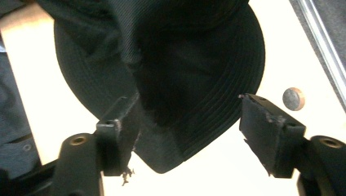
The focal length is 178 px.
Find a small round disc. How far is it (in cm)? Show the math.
Location: (294, 98)
Endpoints: (294, 87), (294, 110)
Size in pixels = 110 - 87 = 23 px
Real size ≈ 4.7 cm
Depth = focal length * real size / size in pixels = 178 * 4.7 / 23 = 36.4 cm
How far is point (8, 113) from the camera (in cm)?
36.8
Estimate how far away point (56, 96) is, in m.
0.359
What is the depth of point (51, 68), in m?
0.366
